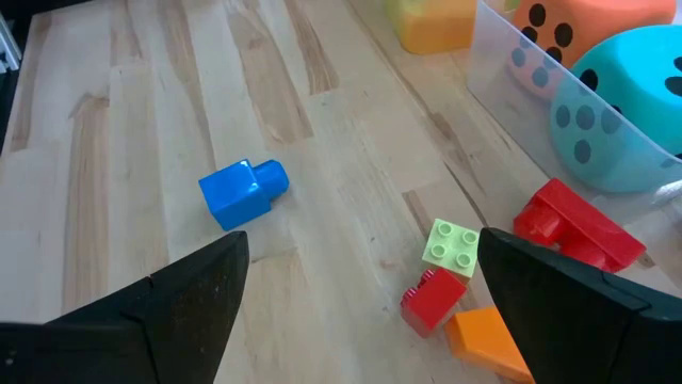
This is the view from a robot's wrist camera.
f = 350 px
### would the larger red block at (559, 222) travel farther from the camera or closer to it on its way to the yellow block at (432, 21)?
Farther.

### Give the sideways direction in the photo in which the light-green block at (451, 252) must be moved to align with the gripper.
Left.

### The light-green block at (451, 252) doesn't move, so does the yellow block at (432, 21) have to travel farther from the camera or closer to the camera to get to it?
Closer.

### Horizontally in the image, is the larger red block at (559, 222) on the left or the right of the blue block at (240, 188)?
Right.

